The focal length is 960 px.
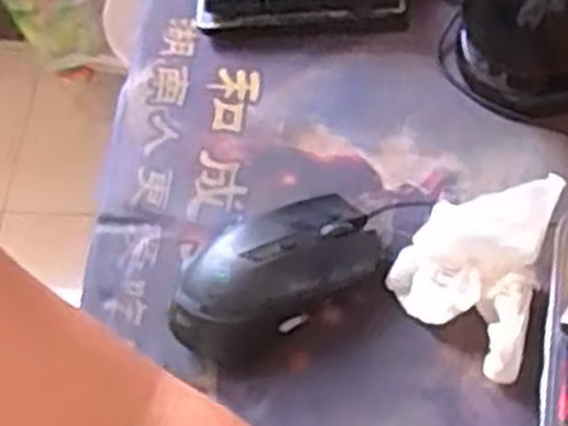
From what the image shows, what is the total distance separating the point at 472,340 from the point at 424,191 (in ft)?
0.315

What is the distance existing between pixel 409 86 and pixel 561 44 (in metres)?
0.105

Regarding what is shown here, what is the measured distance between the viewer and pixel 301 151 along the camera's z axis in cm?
58.3

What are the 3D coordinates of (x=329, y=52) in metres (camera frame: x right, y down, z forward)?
(0.029, -0.099, 0.608)

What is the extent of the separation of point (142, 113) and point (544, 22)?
0.248 metres

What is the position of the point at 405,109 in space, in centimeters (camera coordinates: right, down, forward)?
(7.3, -6.3, 58.1)

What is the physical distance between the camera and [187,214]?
57.6 centimetres

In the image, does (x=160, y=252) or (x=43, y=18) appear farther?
(x=43, y=18)

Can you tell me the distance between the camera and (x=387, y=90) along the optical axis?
591 millimetres

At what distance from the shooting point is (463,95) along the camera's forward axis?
0.581m

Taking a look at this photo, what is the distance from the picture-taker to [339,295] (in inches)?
20.85

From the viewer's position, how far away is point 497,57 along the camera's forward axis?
1.796ft

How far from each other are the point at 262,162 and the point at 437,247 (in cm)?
13.5

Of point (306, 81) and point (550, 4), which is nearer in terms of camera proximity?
point (550, 4)

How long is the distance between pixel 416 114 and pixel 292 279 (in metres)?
0.139

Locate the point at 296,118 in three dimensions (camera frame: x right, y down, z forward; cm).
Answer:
(0.9, -5.7, 59.4)

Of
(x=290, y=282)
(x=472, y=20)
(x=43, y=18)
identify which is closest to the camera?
(x=290, y=282)

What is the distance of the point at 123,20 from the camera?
111.1 centimetres

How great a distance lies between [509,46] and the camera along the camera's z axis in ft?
1.778

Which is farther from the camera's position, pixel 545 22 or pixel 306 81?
pixel 306 81

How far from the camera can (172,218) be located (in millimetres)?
575

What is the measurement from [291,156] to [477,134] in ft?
0.365

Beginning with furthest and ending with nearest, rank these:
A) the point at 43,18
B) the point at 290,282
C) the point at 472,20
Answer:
1. the point at 43,18
2. the point at 472,20
3. the point at 290,282
